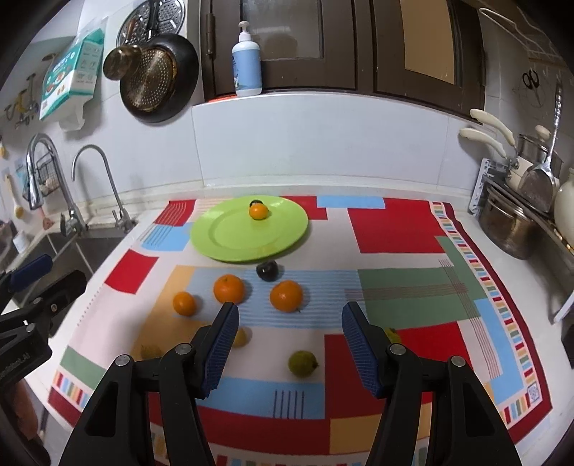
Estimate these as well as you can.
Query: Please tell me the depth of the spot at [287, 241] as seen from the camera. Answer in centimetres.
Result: 35.1
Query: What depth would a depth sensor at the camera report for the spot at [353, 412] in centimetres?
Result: 16.1
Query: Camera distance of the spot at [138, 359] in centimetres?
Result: 19.8
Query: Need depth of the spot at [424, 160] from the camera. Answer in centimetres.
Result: 42.3
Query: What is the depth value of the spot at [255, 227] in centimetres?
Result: 41.3
